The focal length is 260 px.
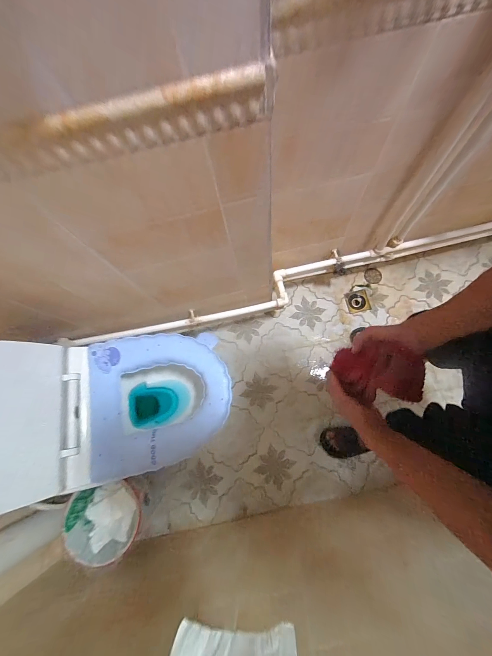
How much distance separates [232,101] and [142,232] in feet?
1.040

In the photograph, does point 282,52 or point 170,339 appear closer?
point 282,52

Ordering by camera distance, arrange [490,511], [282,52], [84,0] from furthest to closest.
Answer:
1. [282,52]
2. [490,511]
3. [84,0]

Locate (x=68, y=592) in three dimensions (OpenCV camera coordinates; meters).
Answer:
(-0.489, 0.734, 0.753)

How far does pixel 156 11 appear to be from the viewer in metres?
0.307

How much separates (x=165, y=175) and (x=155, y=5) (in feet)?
0.605

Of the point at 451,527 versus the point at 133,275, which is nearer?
the point at 451,527

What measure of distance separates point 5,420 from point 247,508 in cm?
82.5

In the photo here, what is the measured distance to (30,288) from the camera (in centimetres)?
67.2

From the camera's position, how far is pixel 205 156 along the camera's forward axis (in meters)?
0.414

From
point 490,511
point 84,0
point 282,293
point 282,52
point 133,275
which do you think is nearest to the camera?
point 84,0

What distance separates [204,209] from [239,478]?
38.49 inches

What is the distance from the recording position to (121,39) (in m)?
0.331

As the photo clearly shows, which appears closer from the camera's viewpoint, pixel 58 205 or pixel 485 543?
pixel 485 543

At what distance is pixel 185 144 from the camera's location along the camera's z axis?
1.271 feet

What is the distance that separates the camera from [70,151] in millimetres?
365

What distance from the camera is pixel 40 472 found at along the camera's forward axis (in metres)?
0.642

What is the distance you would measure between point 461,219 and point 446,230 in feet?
0.199

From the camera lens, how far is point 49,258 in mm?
576

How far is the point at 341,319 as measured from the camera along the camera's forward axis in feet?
3.881

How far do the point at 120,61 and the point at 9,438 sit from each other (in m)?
0.765

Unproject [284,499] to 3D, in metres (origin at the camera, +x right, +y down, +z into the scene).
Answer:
(0.146, 0.632, 0.980)

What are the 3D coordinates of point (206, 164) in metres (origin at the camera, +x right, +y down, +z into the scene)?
(-0.064, -0.271, 0.427)
